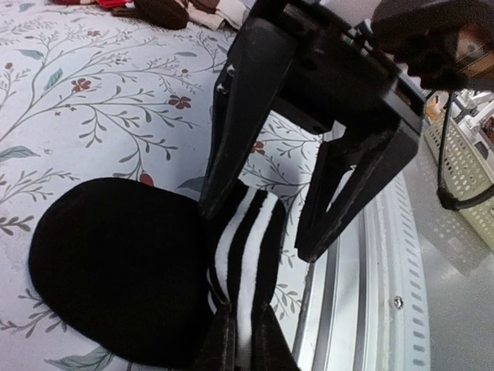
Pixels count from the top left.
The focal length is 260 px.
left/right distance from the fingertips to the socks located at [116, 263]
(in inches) Roughly 2 inches left for the socks located at [116, 263].
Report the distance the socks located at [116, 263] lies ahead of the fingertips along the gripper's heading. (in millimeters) Approx. 8 millimeters.
